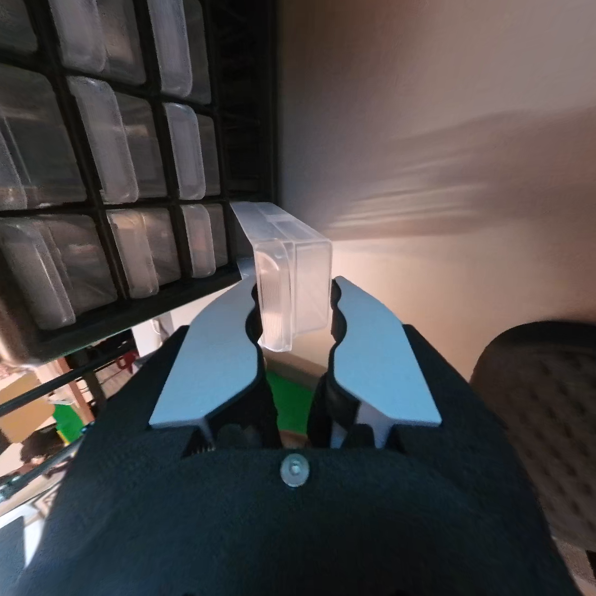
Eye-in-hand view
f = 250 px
Operator: distance from camera to the black cabinet seen at [251, 129]? (Unit: centimetres)
Robot: ~21.5 cm
Operator: distance from camera to the surface at [404, 425]? (Unit: centimetres)
Robot: ~6.1 cm
Operator: distance from camera to the surface at [38, 82]? (Unit: centimetres)
Robot: ~11.0 cm
Operator: distance from camera to the surface at [196, 322]? (Unit: centimetres)
Robot: ~9.4 cm
Operator: distance from camera to the surface at [382, 465]? (Unit: centimetres)
Robot: ~5.0 cm
Operator: distance from camera to the surface at [199, 425]? (Unit: centimetres)
Robot: ~6.2 cm
Operator: distance from camera to the surface at [280, 269]? (Unit: centimetres)
Robot: ~11.5 cm
Operator: camera to the surface at [84, 101] distance pls
(Unit: centimetres)
Robot: ~12.1 cm
